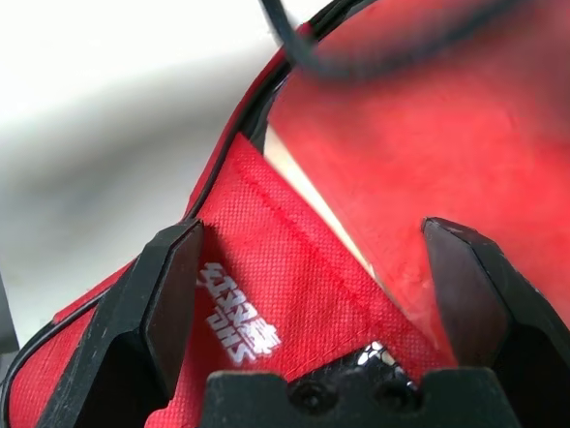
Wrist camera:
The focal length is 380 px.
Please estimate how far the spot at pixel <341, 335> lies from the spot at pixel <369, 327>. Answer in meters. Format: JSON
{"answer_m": 0.01}

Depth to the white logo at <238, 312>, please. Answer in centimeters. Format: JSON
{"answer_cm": 12}

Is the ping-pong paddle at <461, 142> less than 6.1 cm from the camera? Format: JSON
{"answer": false}

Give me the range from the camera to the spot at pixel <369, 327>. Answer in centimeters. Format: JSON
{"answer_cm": 12}

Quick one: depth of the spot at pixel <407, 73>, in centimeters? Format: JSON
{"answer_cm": 14}

